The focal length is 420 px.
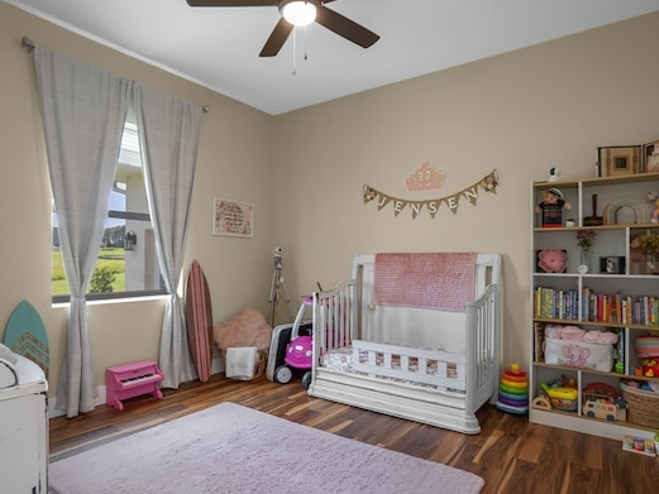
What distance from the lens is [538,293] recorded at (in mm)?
2882

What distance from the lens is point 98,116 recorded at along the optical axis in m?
2.89

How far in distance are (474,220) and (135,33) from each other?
285 centimetres

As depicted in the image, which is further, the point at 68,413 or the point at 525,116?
the point at 525,116

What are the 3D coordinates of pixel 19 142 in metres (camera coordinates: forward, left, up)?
(2.53, 1.95, 0.66)

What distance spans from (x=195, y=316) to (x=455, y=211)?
234 centimetres

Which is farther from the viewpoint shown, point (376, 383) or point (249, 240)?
point (249, 240)

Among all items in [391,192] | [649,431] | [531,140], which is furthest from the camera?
[391,192]

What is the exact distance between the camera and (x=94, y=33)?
2866mm

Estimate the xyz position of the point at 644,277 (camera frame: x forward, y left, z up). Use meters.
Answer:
(2.54, -1.83, -0.18)

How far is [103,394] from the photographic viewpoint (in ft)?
9.55

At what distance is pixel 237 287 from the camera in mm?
4045

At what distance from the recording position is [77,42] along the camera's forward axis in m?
2.82

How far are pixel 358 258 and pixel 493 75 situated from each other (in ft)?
5.94

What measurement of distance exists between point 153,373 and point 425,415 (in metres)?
2.01

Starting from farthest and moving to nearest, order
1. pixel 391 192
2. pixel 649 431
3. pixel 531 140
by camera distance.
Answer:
pixel 391 192
pixel 531 140
pixel 649 431

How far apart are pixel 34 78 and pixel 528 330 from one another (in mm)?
3771

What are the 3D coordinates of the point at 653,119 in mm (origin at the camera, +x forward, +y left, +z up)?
(2764, -2030, 802)

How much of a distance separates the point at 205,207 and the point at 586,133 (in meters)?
3.01

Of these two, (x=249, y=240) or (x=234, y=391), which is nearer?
(x=234, y=391)

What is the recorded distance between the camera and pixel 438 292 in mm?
3360

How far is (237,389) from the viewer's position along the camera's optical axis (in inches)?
132

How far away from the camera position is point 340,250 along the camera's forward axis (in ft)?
13.2
